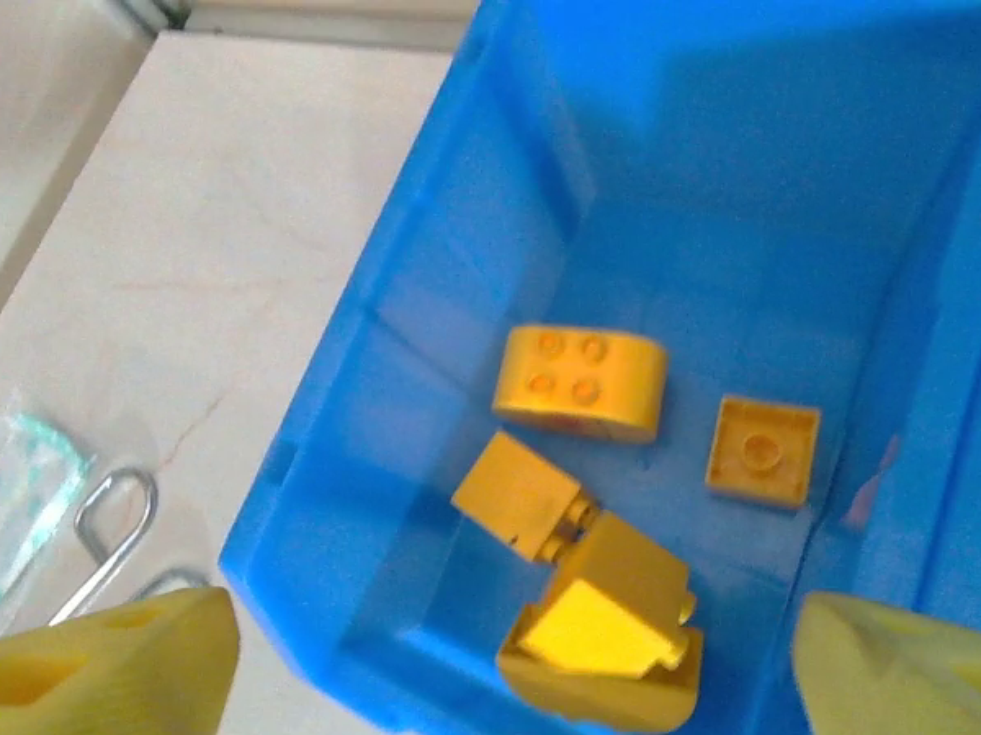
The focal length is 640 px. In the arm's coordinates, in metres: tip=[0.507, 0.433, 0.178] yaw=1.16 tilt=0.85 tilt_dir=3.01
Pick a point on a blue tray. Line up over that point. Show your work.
Blue tray: at (775, 188)
Spot straight below the gripper: (608, 621)
Error right in the picture ≈ 0.062 m
Error up in the picture ≈ 0.149 m
Picture right, in the arm's axes = (cos(yaw), sin(yaw)) = (cos(1.16), sin(1.16)) = (0.399, 0.917)
Picture up, in the arm's axes = (-sin(yaw), cos(yaw)) = (-0.917, 0.399)
Move = error right · picture right + error up · picture up = 0.062 · (0.399, 0.917) + 0.149 · (-0.917, 0.399) = (-0.112, 0.116) m
New position = tip + move = (0.507, 0.433) + (-0.112, 0.116) = (0.395, 0.549) m
Distance to move = √((-0.112)² + 0.116²) = 0.161 m
Lined up before the move (within 0.02 m)? 0.161 ≥ 0.02, so no
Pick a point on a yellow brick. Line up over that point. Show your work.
Yellow brick: at (582, 383)
Spot straight below the gripper: (608, 621)
Error right in the picture ≈ -0.011 m
Error up in the picture ≈ 0.078 m
Picture right, in the arm's axes = (cos(yaw), sin(yaw)) = (cos(1.16), sin(1.16)) = (0.399, 0.917)
Picture up, in the arm's axes = (-sin(yaw), cos(yaw)) = (-0.917, 0.399)
Move = error right · picture right + error up · picture up = -0.011 · (0.399, 0.917) + 0.078 · (-0.917, 0.399) = (-0.076, 0.021) m
New position = tip + move = (0.507, 0.433) + (-0.076, 0.021) = (0.431, 0.454) m
Distance to move = √((-0.076)² + 0.021²) = 0.079 m
Lined up before the move (within 0.02 m)? 0.079 ≥ 0.02, so no
